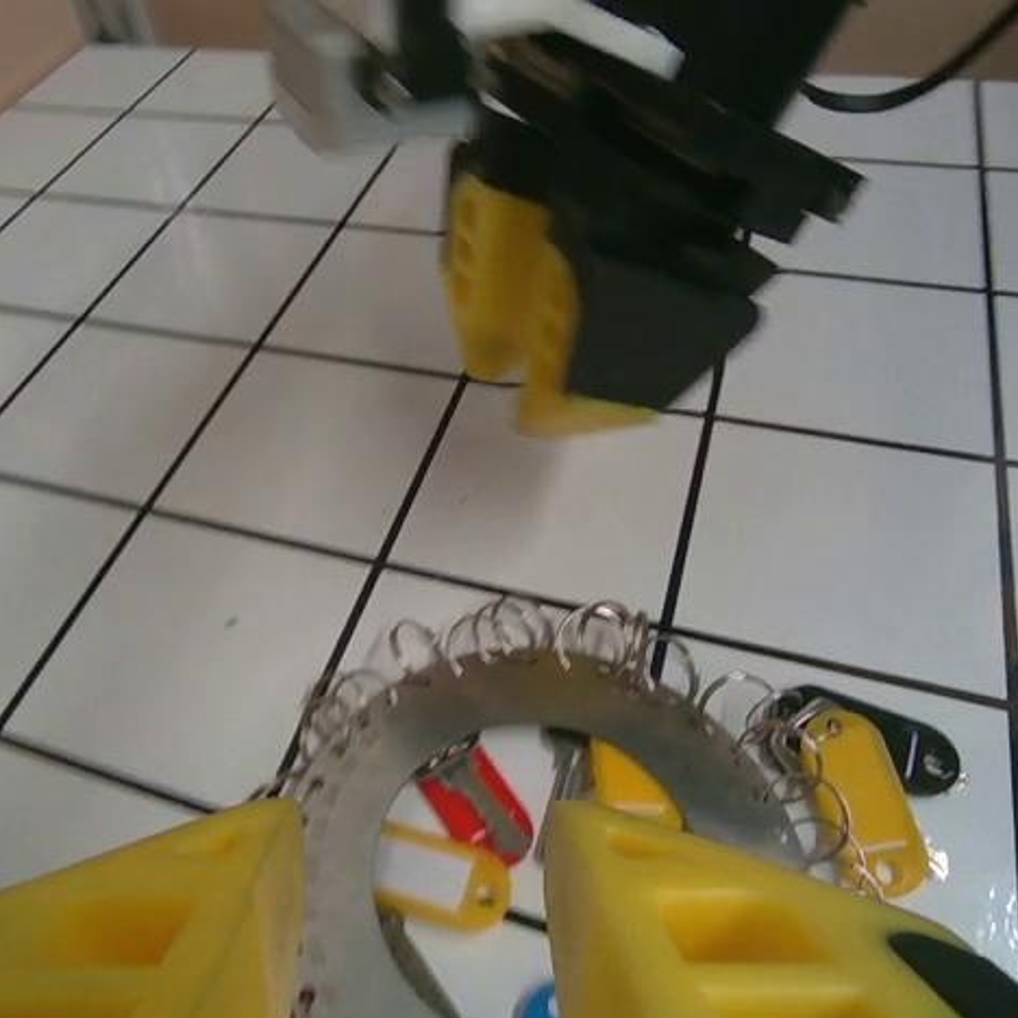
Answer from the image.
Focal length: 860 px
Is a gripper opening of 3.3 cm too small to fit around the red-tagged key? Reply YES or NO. NO
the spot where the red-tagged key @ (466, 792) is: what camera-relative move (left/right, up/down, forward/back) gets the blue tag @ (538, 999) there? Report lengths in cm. left: 1.6, up: 4.1 and forward: 3.5
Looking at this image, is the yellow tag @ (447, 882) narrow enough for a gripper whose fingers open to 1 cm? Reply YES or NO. NO
